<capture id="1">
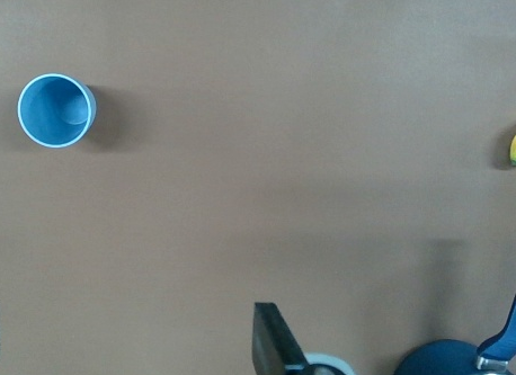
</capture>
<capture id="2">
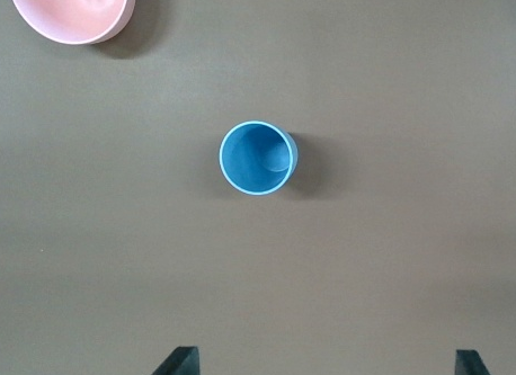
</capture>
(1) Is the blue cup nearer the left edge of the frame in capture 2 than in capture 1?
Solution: no
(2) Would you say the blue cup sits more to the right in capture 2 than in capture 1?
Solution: yes
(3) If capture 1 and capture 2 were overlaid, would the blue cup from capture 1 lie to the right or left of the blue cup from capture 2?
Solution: left
